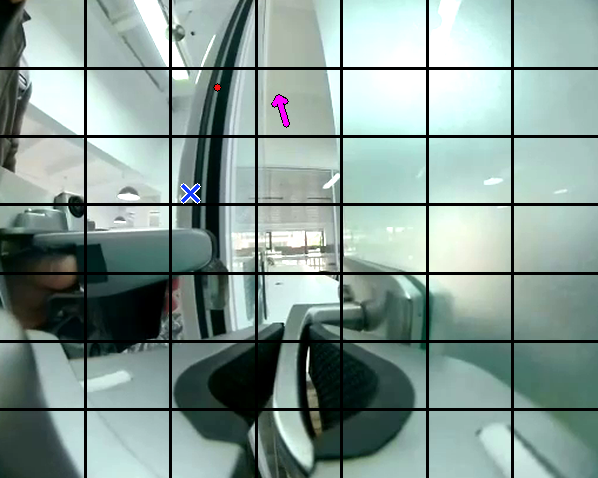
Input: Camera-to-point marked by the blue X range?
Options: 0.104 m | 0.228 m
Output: 0.228 m
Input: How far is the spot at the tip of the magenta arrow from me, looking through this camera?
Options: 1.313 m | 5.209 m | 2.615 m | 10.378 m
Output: 2.615 m
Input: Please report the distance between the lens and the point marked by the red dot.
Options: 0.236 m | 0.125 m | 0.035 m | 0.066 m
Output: 0.236 m
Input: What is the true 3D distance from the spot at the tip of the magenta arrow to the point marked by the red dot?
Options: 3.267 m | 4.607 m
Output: 3.267 m
